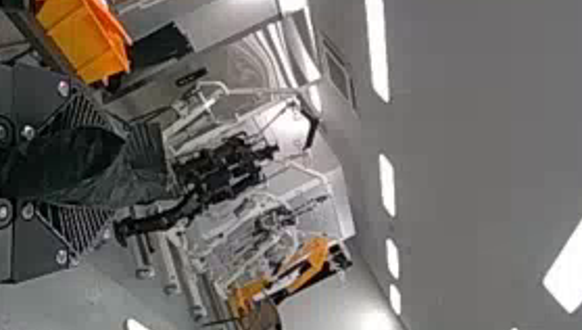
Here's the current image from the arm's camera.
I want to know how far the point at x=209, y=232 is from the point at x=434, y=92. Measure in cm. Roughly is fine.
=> roughly 299 centimeters
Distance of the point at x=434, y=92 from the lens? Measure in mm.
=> roughly 3704 millimeters
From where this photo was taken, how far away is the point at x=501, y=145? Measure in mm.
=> roughly 3173 millimeters
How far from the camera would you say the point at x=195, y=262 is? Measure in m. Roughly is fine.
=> roughly 5.01 meters
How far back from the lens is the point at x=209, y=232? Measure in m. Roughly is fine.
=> roughly 5.31 meters
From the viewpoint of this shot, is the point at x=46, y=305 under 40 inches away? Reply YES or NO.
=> NO
